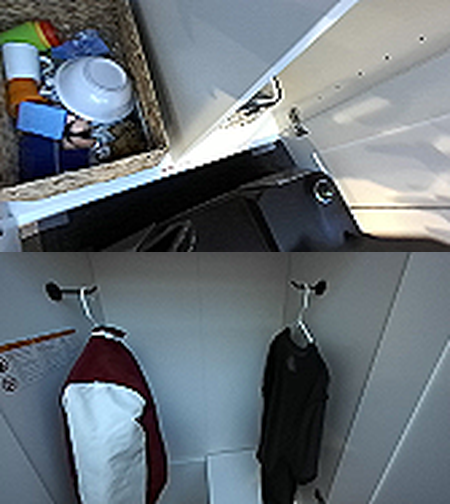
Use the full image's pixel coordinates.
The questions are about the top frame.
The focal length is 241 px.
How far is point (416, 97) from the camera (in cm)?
46.7
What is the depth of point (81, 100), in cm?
54.0
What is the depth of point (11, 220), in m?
0.510
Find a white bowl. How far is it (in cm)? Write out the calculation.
Location: (95, 86)
Edge pixels: (95, 57), (95, 122)
Size in pixels = 122 − 57 = 65 px
Actual size ≈ 14.7 cm
Depth = focal length × actual size / size in pixels = 241 × 14.7 / 65 = 54.5 cm
